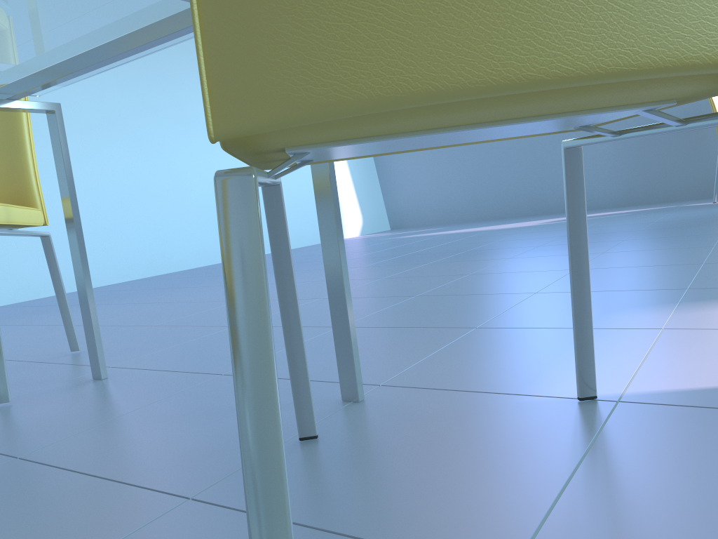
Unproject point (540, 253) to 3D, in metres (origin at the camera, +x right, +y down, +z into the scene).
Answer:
(0.73, -0.07, 2.50)

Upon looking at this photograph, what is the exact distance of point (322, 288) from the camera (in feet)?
7.47

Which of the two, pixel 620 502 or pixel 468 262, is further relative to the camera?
pixel 468 262

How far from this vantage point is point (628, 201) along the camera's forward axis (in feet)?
16.0

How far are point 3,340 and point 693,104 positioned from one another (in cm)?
462

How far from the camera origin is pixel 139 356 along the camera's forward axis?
4.77ft

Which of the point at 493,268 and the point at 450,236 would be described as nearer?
the point at 493,268

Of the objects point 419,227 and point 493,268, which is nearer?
point 493,268

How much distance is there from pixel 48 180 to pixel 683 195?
4334 millimetres

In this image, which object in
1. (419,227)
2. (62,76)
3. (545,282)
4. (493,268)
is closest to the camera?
(62,76)

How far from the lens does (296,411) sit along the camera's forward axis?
2.53 ft

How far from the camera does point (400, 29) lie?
0.33 m

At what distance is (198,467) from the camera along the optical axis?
0.74 m

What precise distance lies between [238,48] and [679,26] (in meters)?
0.24

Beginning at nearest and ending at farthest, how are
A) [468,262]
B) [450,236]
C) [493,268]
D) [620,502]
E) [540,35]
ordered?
1. [540,35]
2. [620,502]
3. [493,268]
4. [468,262]
5. [450,236]

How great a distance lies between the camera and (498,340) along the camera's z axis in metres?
1.17

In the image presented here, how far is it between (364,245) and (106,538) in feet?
12.4

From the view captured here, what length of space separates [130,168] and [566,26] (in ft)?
12.7

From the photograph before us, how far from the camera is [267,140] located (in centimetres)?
39

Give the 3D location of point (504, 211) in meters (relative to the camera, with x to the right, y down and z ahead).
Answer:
(1.27, -0.51, 5.45)

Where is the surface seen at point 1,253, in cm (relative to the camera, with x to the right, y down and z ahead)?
(-186, -8, 323)

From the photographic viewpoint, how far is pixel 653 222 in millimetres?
3243

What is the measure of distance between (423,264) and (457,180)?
319 cm
